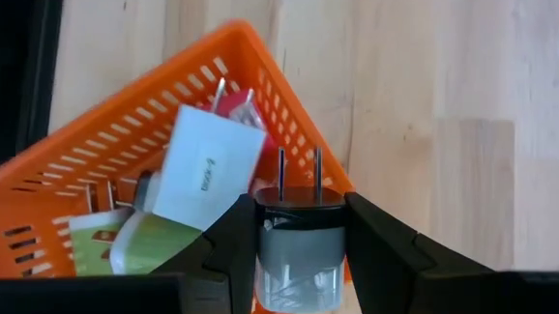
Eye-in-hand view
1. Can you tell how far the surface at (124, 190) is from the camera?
About 18.6 cm
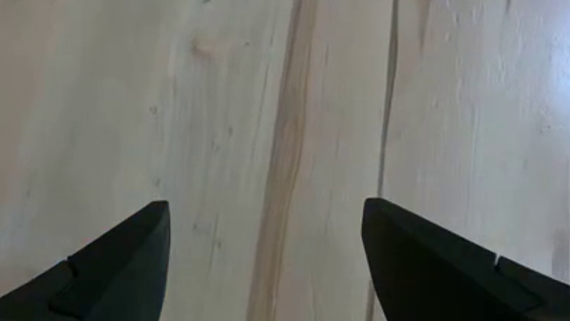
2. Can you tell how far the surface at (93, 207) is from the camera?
About 15.3 cm
